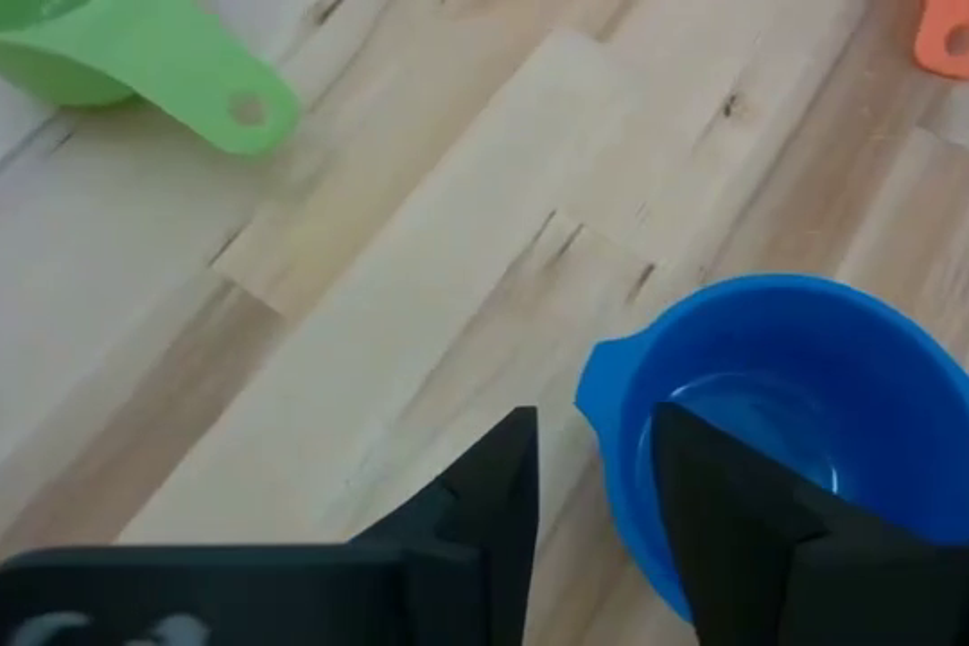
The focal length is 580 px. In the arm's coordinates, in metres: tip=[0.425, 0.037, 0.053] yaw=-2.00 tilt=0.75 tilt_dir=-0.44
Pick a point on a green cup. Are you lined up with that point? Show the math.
Green cup: pixel (90, 52)
Going straight down, the gripper lands at: (588, 444)
Error right in the image ≈ -0.144 m
Error up in the image ≈ 0.118 m
Image right, in the arm's axes = (cos(yaw), sin(yaw)) = (cos(-2.00), sin(-2.00)) = (-0.416, -0.909)
Image up, in the arm's axes = (-sin(yaw), cos(yaw)) = (0.909, -0.416)
Move = error right × image right + error up × image up = -0.144 × (-0.416, -0.909) + 0.118 × (0.909, -0.416) = (0.167, 0.082) m
New position = tip + move = (0.425, 0.037) + (0.167, 0.082) = (0.592, 0.119) m
Distance to move = √(0.167² + 0.082²) = 0.186 m
Lined up (within 0.02 m)? 0.186 ≥ 0.02, so no
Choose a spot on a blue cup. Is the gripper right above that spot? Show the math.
Blue cup: pixel (792, 359)
Going straight down, the gripper lands at: (588, 444)
Error right in the image ≈ 0.058 m
Error up in the image ≈ 0.028 m
Image right, in the arm's axes = (cos(yaw), sin(yaw)) = (cos(-2.00), sin(-2.00)) = (-0.416, -0.909)
Image up, in the arm's axes = (-sin(yaw), cos(yaw)) = (0.909, -0.416)
Move = error right × image right + error up × image up = 0.058 × (-0.416, -0.909) + 0.028 × (0.909, -0.416) = (0.001, -0.064) m
New position = tip + move = (0.425, 0.037) + (0.001, -0.064) = (0.426, -0.027) m
Distance to move = √(0.001² + (-0.064)²) = 0.064 m
Lined up (within 0.02 m)? 0.064 ≥ 0.02, so no
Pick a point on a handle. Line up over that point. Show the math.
Handle: pixel (968, 29)
Going straight down, the gripper lands at: (588, 444)
Error right in the image ≈ 0.146 m
Error up in the image ≈ 0.157 m
Image right, in the arm's axes = (cos(yaw), sin(yaw)) = (cos(-2.00), sin(-2.00)) = (-0.416, -0.909)
Image up, in the arm's axes = (-sin(yaw), cos(yaw)) = (0.909, -0.416)
Move = error right × image right + error up × image up = 0.146 × (-0.416, -0.909) + 0.157 × (0.909, -0.416) = (0.082, -0.198) m
New position = tip + move = (0.425, 0.037) + (0.082, -0.198) = (0.507, -0.161) m
Distance to move = √(0.082² + (-0.198)²) = 0.214 m
Lined up already (within 0.02 m)? 0.214 ≥ 0.02, so no
